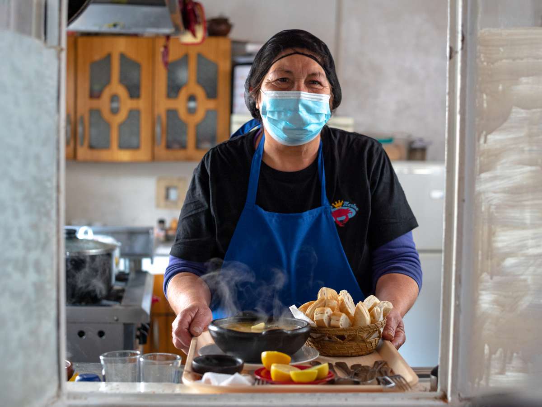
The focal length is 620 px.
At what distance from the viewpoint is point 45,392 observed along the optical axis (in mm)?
812

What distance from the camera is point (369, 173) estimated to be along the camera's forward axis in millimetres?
1723

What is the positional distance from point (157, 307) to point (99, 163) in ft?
4.72

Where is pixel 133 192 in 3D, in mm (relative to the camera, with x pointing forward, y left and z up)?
(4684, 1031, 80)

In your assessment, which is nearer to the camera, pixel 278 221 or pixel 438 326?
pixel 278 221

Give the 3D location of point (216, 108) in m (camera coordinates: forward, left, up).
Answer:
(4.27, 0.38, 0.65)

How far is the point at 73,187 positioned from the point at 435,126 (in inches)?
109

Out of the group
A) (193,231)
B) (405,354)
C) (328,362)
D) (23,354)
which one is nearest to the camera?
(23,354)

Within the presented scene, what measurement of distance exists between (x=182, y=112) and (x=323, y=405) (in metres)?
3.58

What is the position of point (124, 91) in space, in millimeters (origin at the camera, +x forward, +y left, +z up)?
(4219, 993, 760)

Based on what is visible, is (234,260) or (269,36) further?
(269,36)

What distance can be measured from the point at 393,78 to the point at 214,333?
3815mm

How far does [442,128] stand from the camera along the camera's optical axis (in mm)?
4719

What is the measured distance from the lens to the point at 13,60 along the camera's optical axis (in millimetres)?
744

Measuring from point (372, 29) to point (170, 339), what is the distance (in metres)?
2.65

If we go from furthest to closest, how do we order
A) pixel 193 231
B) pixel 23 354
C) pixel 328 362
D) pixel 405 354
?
pixel 405 354 → pixel 193 231 → pixel 328 362 → pixel 23 354

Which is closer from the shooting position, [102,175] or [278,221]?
[278,221]

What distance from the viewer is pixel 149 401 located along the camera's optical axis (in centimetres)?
85

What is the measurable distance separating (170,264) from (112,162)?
123 inches

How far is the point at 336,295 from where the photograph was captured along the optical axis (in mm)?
1346

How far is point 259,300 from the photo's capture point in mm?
1658

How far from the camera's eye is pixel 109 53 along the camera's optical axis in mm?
4199

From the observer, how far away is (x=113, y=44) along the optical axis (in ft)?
13.7
